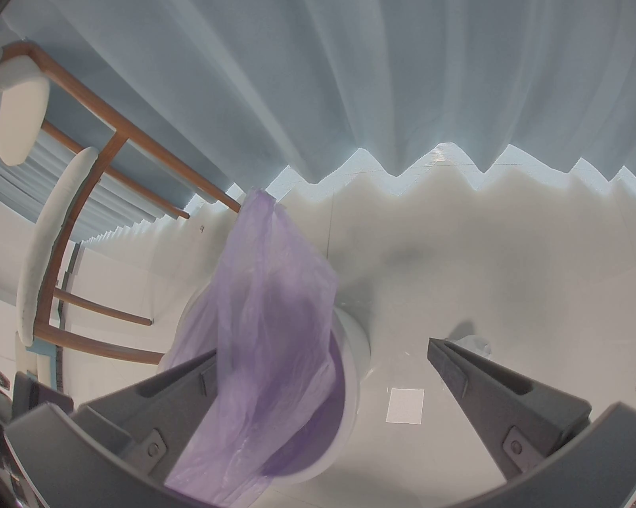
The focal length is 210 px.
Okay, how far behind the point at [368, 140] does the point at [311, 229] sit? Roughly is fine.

4 inches

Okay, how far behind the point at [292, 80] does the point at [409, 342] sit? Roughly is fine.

2 inches

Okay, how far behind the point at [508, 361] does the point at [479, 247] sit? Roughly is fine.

3 inches

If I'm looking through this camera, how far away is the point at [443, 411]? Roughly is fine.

11 inches

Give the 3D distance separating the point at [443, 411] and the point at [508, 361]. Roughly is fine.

6 inches

